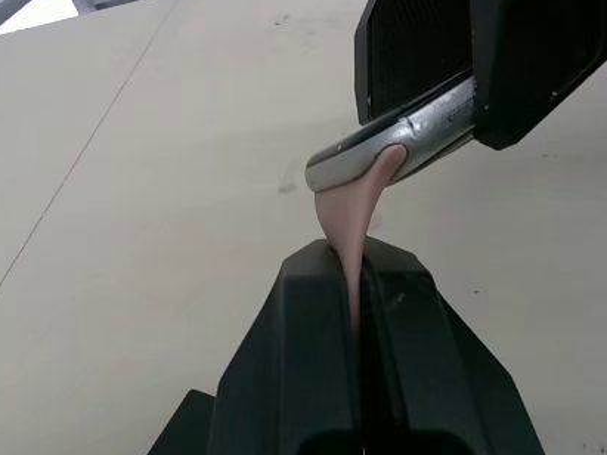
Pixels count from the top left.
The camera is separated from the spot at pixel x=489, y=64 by 8.2 centimeters.
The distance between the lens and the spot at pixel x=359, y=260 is 8.3 centimeters.
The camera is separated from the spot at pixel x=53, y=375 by 25.1 centimeters.
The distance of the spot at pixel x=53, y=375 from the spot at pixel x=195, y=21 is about 38.8 centimeters.
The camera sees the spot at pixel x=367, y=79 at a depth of 12.9 centimeters.
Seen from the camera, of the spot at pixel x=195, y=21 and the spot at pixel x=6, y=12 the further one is the spot at pixel x=6, y=12.
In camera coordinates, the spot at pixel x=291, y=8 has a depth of 49.8 centimeters.
